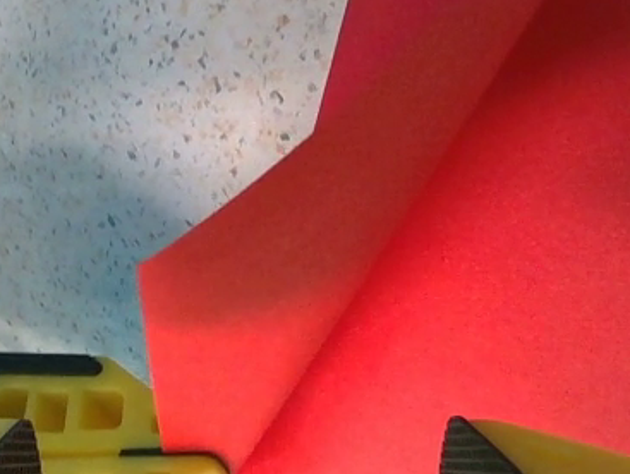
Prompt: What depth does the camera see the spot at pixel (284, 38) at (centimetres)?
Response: 17.2 cm

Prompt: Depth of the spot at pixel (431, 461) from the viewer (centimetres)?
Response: 16.8 cm

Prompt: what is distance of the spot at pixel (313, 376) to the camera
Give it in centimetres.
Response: 17.3 cm

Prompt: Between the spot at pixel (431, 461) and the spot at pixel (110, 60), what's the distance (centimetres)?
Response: 15.3 cm

